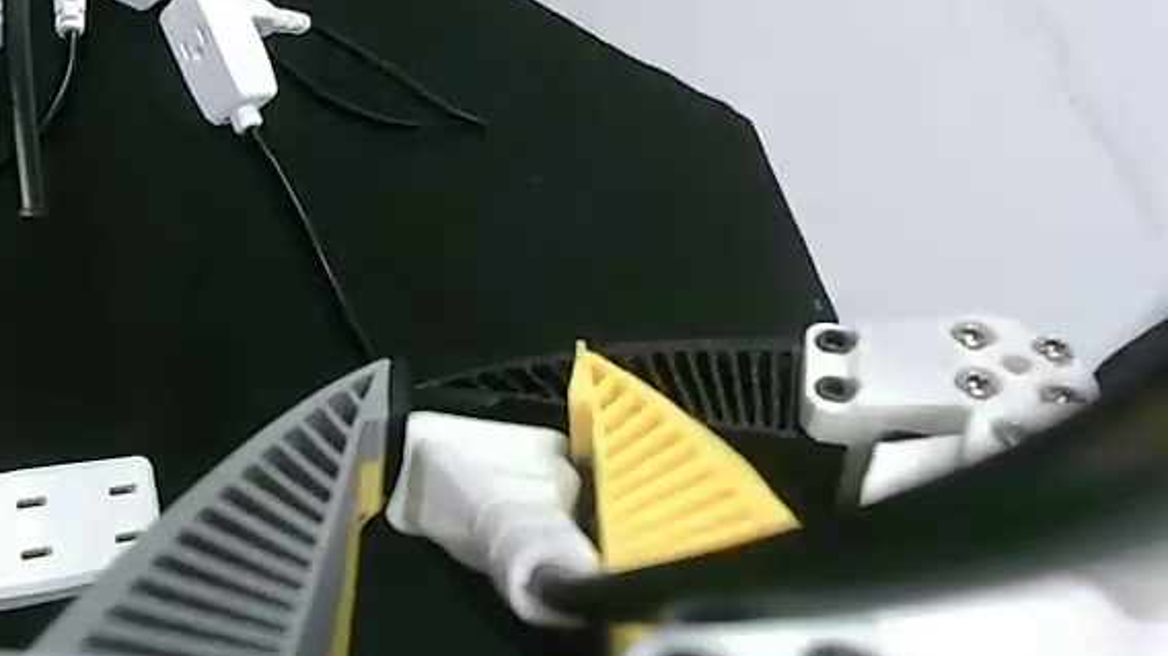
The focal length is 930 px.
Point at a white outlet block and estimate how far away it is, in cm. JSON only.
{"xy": [29, 531], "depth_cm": 22.2}
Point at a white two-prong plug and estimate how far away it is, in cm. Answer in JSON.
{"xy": [469, 488], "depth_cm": 10.3}
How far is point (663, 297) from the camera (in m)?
0.474
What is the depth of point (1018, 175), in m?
0.687
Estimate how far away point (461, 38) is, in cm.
45.2
